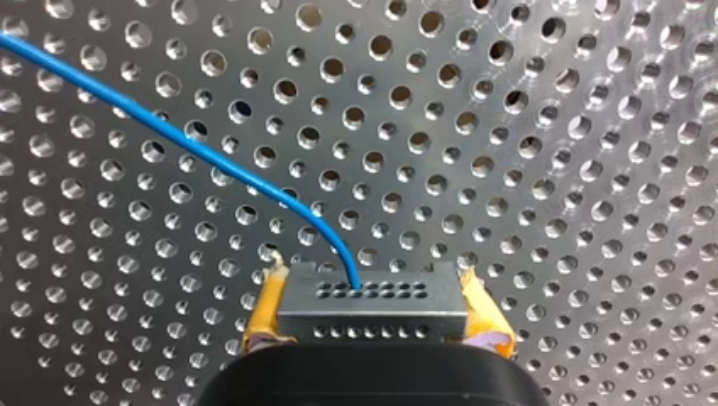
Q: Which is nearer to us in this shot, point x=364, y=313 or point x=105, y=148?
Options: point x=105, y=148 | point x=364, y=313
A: point x=364, y=313
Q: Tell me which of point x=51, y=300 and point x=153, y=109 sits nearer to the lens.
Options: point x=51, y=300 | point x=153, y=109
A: point x=153, y=109
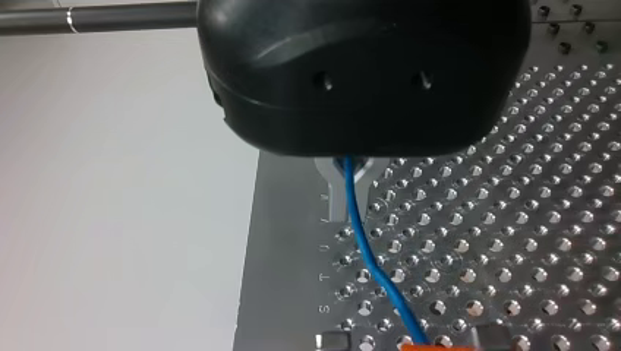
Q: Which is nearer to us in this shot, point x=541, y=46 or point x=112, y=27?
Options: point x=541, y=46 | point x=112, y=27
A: point x=541, y=46
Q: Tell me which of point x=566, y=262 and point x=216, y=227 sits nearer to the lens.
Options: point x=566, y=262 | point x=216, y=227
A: point x=566, y=262
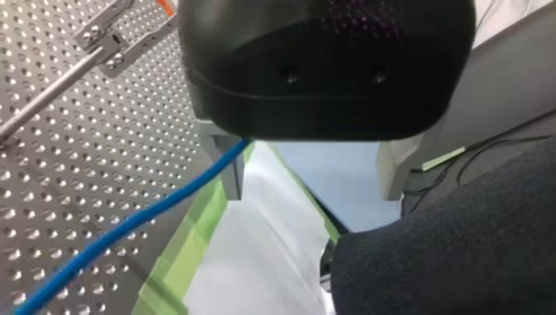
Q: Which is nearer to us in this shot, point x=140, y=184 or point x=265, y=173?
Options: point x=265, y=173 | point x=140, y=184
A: point x=140, y=184
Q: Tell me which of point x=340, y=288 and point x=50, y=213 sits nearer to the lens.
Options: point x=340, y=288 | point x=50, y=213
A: point x=50, y=213
